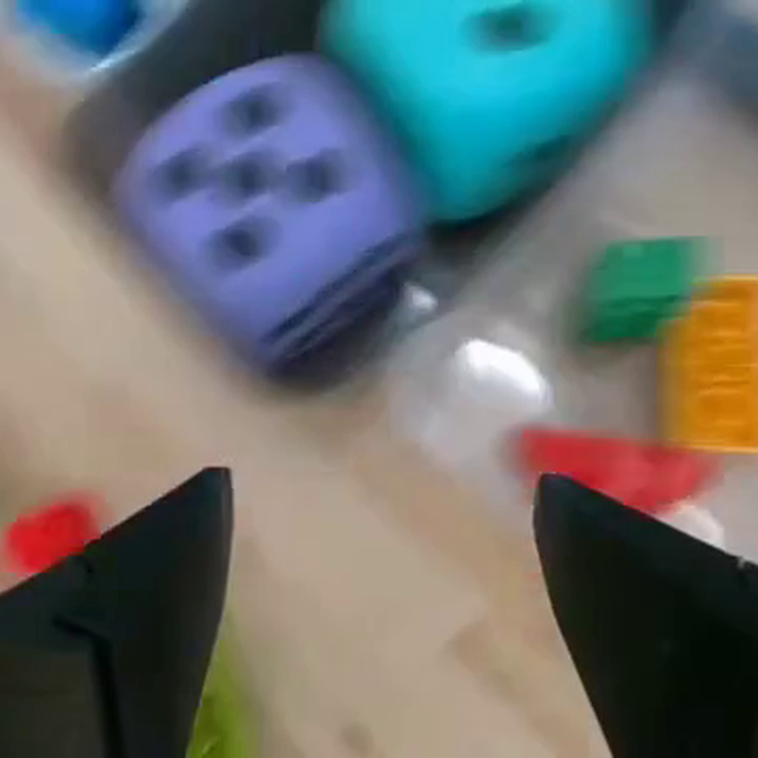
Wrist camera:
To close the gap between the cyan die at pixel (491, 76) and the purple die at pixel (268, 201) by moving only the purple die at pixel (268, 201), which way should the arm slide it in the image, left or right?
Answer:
right
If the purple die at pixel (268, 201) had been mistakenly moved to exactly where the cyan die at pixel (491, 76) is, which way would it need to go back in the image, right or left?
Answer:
left
